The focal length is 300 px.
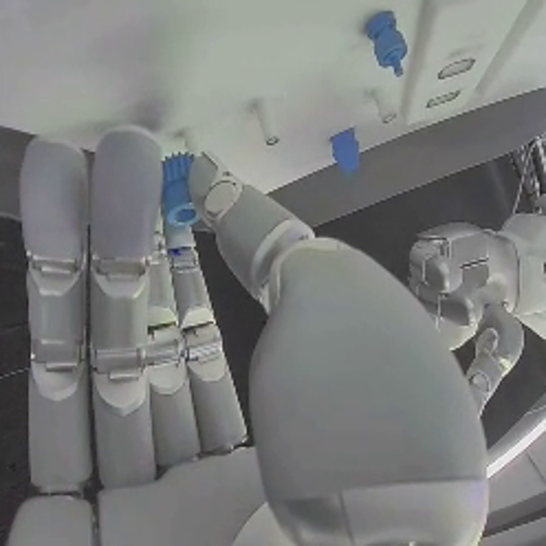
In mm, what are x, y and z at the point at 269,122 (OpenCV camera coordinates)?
(-1, -59, 138)

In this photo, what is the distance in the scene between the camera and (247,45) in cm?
10.0

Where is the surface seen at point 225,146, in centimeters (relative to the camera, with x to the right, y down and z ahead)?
(-2.9, -6.2, 17.5)

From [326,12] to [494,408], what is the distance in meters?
1.517

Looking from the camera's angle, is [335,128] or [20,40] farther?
[335,128]

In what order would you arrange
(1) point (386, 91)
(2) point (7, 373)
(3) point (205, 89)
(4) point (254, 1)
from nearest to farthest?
1. (4) point (254, 1)
2. (3) point (205, 89)
3. (1) point (386, 91)
4. (2) point (7, 373)

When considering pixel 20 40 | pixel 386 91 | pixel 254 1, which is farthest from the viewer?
pixel 386 91

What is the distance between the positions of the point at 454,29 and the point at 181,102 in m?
0.127

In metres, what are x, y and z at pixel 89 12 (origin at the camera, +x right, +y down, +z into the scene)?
(-0.051, -0.060, 0.061)

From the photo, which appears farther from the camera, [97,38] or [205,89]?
[205,89]

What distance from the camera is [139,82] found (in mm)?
98

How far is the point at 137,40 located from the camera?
0.260ft

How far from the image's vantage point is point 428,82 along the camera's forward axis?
0.480ft

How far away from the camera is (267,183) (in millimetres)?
272

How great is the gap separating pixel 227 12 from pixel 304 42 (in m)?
0.039

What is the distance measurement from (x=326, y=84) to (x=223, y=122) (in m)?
0.057

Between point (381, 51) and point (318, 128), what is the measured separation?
0.089 meters

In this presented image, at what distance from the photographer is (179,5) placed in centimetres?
7.3

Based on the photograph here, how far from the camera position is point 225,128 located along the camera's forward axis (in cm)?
15.5

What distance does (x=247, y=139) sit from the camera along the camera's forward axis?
17.7 centimetres

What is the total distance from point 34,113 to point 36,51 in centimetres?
2.9

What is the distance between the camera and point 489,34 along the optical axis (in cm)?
10.9

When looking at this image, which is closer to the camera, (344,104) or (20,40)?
(20,40)
